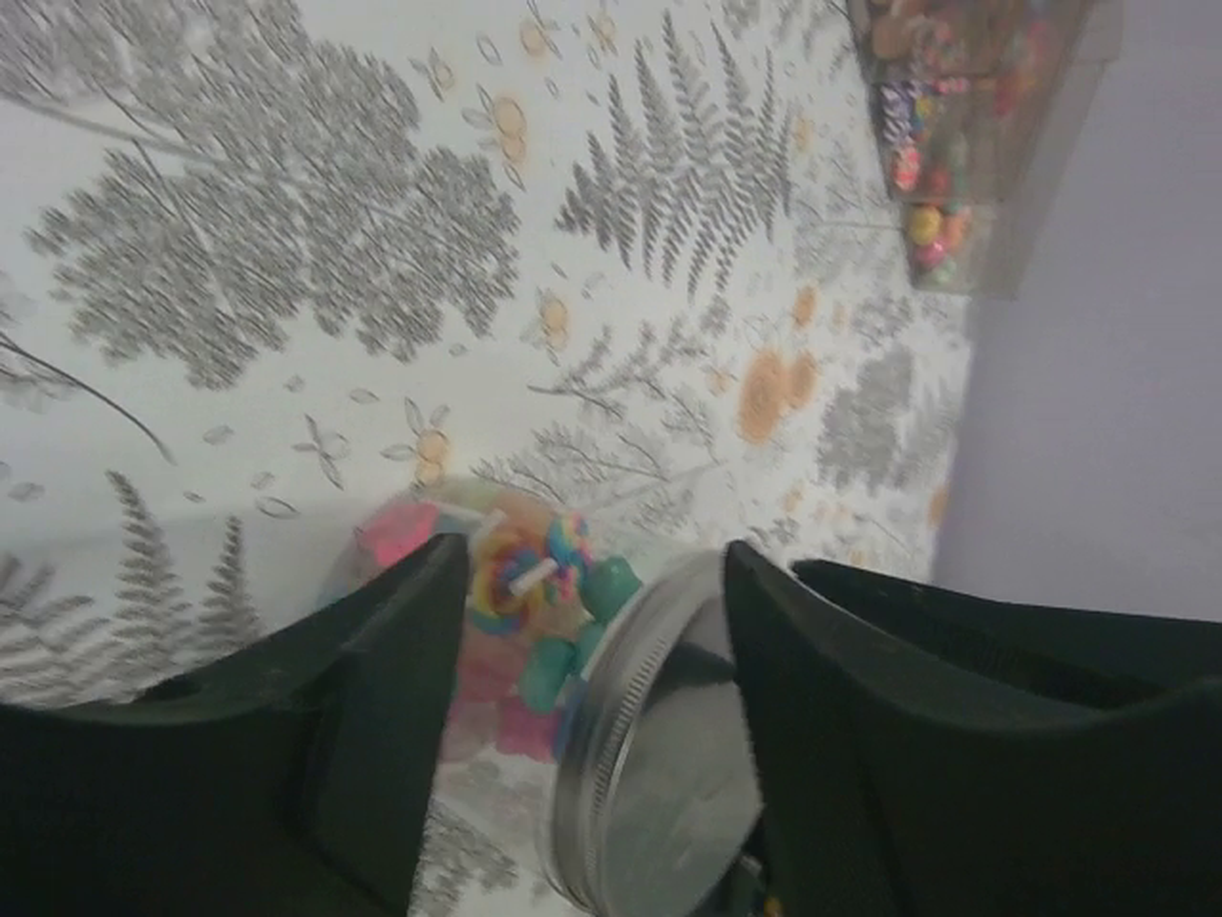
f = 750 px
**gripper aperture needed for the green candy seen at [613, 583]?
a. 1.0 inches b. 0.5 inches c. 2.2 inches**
b. 0.5 inches

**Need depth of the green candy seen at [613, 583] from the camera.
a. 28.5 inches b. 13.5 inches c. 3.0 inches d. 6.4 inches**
d. 6.4 inches

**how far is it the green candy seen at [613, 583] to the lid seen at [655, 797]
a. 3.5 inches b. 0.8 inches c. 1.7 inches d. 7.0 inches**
c. 1.7 inches

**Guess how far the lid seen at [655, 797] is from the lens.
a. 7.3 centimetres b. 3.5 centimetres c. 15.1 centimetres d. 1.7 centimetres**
c. 15.1 centimetres

